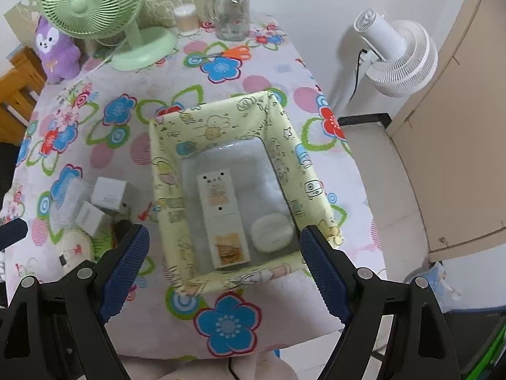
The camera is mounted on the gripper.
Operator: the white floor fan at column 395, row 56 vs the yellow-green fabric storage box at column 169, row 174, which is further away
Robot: the white floor fan
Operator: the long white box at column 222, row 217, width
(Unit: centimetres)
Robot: 4.4 cm
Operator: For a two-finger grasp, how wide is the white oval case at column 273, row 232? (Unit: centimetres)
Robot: 5.5 cm
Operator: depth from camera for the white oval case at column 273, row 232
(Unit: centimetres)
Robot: 25.2 cm
